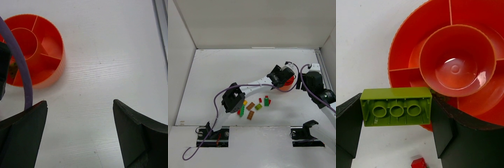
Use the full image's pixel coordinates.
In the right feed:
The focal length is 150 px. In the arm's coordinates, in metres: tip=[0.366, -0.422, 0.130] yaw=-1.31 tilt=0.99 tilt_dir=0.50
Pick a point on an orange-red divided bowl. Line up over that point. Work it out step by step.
Orange-red divided bowl: at (405, 41)
Where the gripper would land: (396, 96)
Error right in the picture ≈ -0.002 m
Error up in the picture ≈ 0.069 m
Picture right, in the arm's axes = (cos(yaw), sin(yaw)) = (cos(-1.31), sin(-1.31)) = (0.258, -0.966)
Picture up, in the arm's axes = (-sin(yaw), cos(yaw)) = (0.966, 0.258)
Move = error right · picture right + error up · picture up = -0.002 · (0.258, -0.966) + 0.069 · (0.966, 0.258) = (0.066, 0.020) m
Target = tip + move = (0.366, -0.422) + (0.066, 0.020) = (0.432, -0.402) m
Distance to move = √(0.066² + 0.020²) = 0.069 m
Already lined up (within 0.02 m)? 0.069 ≥ 0.02, so no
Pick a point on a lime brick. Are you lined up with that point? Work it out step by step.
Lime brick: at (396, 106)
Where the gripper would land: (396, 96)
Error right in the picture ≈ 0.005 m
Error up in the picture ≈ -0.010 m
Picture right, in the arm's axes = (cos(yaw), sin(yaw)) = (cos(-1.31), sin(-1.31)) = (0.258, -0.966)
Picture up, in the arm's axes = (-sin(yaw), cos(yaw)) = (0.966, 0.258)
Move = error right · picture right + error up · picture up = 0.005 · (0.258, -0.966) + (-0.010) · (0.966, 0.258) = (-0.008, -0.007) m
Target = tip + move = (0.366, -0.422) + (-0.008, -0.007) = (0.358, -0.429) m
Distance to move = √((-0.008)² + (-0.007)²) = 0.011 m
Lined up (within 0.02 m)? 0.011 < 0.02, so yes
